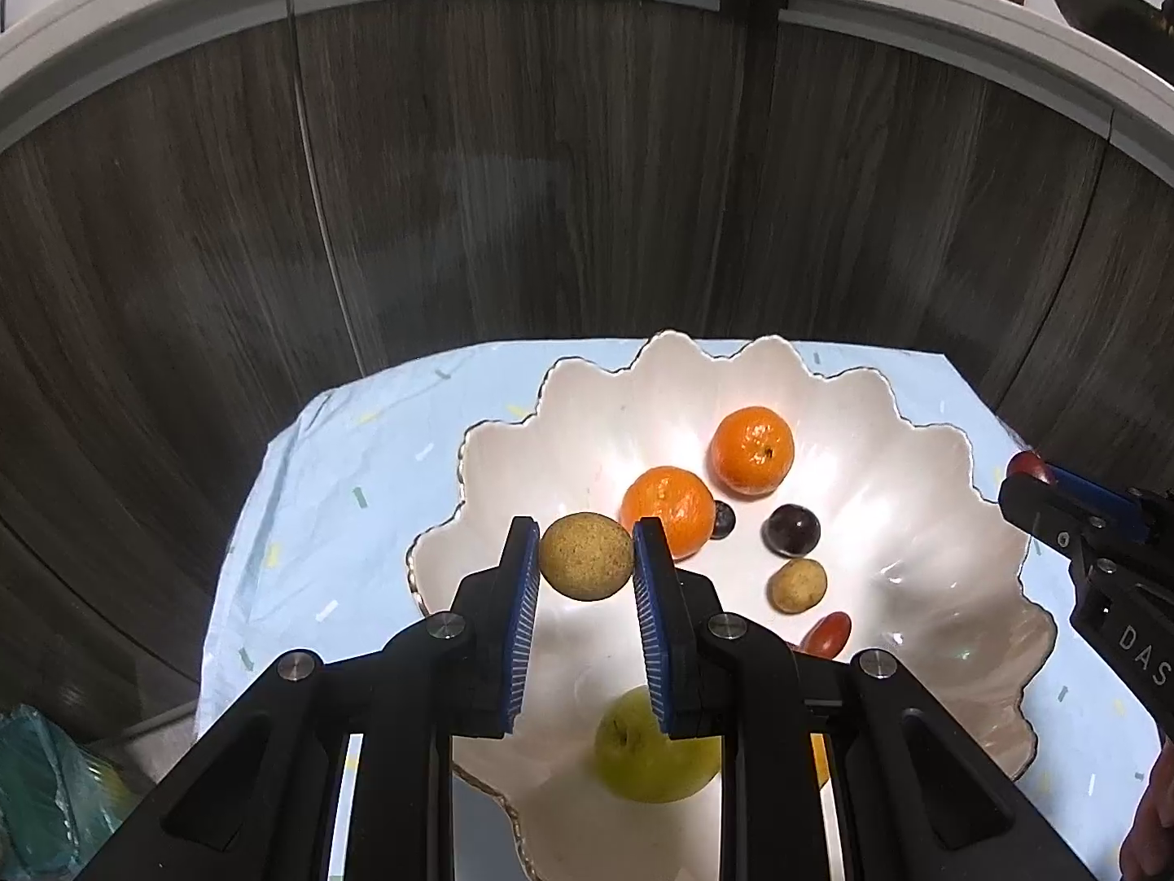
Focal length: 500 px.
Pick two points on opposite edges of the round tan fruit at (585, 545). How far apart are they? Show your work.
Real size ≈ 2.1 cm
Opposite edges: (585, 512), (585, 602)
Apparent size = 602 - 512 = 90 px
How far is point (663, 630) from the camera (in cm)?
7.6
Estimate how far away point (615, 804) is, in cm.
14.4
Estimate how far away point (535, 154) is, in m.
0.374
